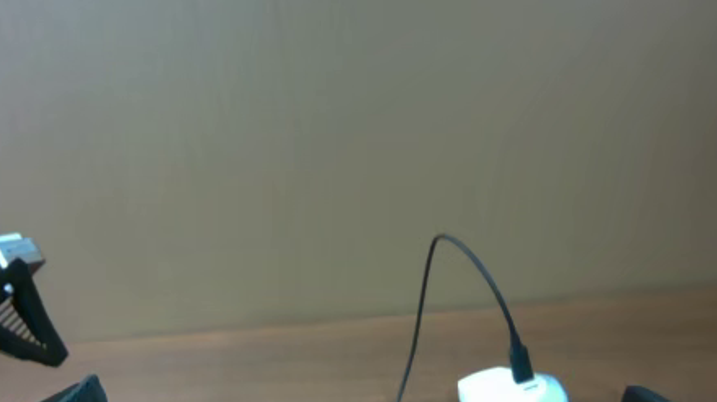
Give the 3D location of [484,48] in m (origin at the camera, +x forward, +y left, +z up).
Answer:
(0.575, -0.137, 0.165)

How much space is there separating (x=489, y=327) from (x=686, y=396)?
0.691 feet

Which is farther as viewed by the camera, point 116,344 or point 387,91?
point 116,344

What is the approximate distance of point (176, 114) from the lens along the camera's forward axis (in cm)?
66.9

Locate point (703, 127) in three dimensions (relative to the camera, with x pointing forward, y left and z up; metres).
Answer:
(0.552, -0.363, 0.077)

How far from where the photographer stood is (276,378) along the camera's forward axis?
1.904 feet

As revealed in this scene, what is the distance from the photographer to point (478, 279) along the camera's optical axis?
2.120 ft

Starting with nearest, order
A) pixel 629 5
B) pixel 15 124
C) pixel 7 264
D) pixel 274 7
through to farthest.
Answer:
1. pixel 7 264
2. pixel 629 5
3. pixel 274 7
4. pixel 15 124

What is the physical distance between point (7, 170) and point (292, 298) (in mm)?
444

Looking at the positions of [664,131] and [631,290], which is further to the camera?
[631,290]

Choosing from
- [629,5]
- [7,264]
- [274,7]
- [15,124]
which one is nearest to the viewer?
[7,264]

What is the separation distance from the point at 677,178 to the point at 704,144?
0.04 meters

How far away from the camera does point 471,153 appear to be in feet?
2.00

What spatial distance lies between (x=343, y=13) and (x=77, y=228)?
0.48 meters

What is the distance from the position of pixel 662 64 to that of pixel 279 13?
41.5 cm

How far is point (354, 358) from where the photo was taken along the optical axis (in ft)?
1.92

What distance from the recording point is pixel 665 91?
1.807 feet

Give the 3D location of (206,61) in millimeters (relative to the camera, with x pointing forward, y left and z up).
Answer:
(642, 183, 169)

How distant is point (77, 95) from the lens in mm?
690

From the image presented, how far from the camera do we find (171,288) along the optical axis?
74.1 cm

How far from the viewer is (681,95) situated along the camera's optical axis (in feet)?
1.80

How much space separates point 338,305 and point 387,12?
0.37 meters

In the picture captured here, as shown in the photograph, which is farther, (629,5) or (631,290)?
(631,290)
